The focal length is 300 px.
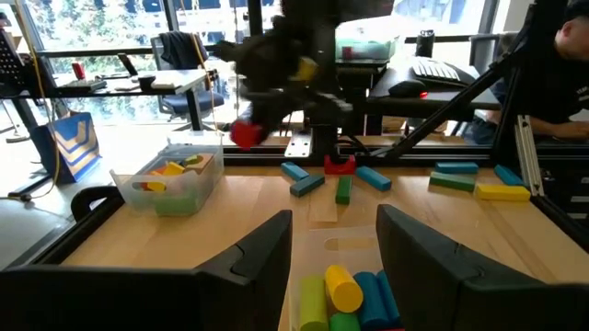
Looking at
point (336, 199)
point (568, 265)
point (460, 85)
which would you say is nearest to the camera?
point (568, 265)

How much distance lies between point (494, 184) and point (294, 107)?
1.396 ft

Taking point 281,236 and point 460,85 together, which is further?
point 460,85

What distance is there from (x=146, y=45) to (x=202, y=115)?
1.356m

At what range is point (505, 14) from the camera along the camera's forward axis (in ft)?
8.720

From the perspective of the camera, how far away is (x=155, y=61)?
9.759 feet

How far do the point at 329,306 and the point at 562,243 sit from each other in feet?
1.156

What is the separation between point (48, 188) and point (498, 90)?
9.994ft

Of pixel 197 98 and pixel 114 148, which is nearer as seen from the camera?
pixel 197 98

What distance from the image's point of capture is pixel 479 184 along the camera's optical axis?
0.521m

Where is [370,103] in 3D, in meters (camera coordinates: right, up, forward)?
(0.219, 0.194, 0.890)

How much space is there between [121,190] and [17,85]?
1.976 m

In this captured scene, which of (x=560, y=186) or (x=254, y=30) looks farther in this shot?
(x=254, y=30)

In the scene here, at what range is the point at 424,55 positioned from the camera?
240.2 centimetres

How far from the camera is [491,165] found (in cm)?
60.7

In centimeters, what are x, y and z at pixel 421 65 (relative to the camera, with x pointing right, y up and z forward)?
(45.1, 37.5, 108.1)

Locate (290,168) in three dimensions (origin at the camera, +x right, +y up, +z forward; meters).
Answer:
(-0.014, -0.001, 0.606)

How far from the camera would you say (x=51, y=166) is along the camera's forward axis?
2403mm

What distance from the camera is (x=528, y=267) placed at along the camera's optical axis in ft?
1.226

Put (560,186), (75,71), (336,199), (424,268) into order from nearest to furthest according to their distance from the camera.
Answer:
(424,268) → (336,199) → (560,186) → (75,71)

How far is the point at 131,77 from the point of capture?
2.085 metres

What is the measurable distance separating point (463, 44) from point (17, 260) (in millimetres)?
4091

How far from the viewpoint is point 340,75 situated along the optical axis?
0.864 m
